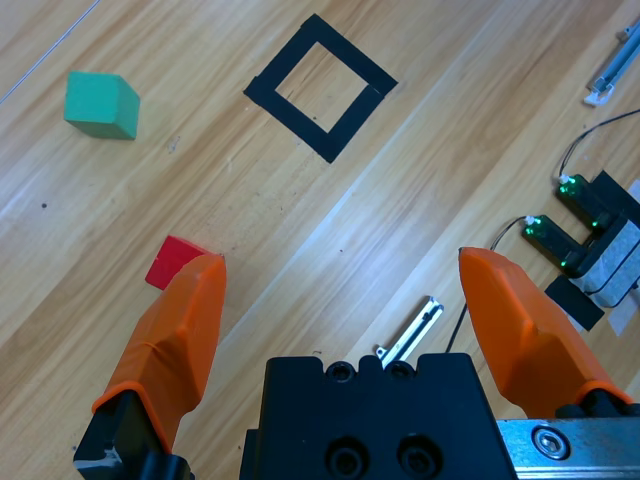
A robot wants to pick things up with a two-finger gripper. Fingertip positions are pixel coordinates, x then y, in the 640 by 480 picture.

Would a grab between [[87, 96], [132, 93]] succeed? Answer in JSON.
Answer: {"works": false, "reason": "too_narrow"}

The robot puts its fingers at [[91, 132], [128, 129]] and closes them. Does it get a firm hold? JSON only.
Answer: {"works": false, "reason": "too_narrow"}

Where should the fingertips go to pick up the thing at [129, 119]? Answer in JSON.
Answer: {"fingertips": [[106, 156], [110, 69]]}

